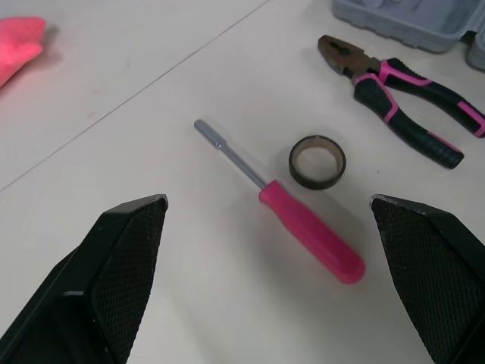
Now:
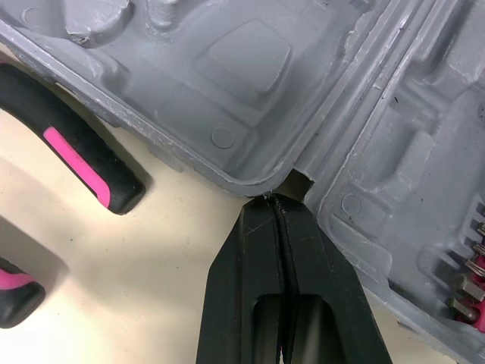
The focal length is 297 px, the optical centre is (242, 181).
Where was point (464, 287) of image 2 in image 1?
out of view
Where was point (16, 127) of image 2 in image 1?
[426, 104]
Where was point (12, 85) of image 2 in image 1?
[439, 86]
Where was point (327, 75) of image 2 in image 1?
out of view
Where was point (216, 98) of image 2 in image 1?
out of view
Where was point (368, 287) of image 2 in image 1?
out of view
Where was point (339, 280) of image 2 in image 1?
on the gripper
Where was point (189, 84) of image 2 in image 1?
out of view
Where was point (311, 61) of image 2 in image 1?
out of view
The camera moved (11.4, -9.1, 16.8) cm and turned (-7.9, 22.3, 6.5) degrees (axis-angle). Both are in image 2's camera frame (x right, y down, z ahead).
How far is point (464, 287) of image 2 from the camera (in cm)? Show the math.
In image 1: out of view, so can't triangulate
Depth: about 10.1 cm
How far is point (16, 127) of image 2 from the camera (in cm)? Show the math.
In image 1: (426, 104)
Lens distortion: small
With the camera's turn undone = (426, 104) rotated by (7.9, -22.3, -6.5) degrees = (286, 60)
Parallax in x = 286 - 16 = 270 px
Pixels from centre = 286 - 242 = 44 px
Depth = (focal length * move right - pixels from centre * move ahead) / parallax = (297 * 11.4 - 44 * 16.8) / 270 = (3385.8 - 739.2) / 270 = 2646.6 / 270 = 9.8 cm
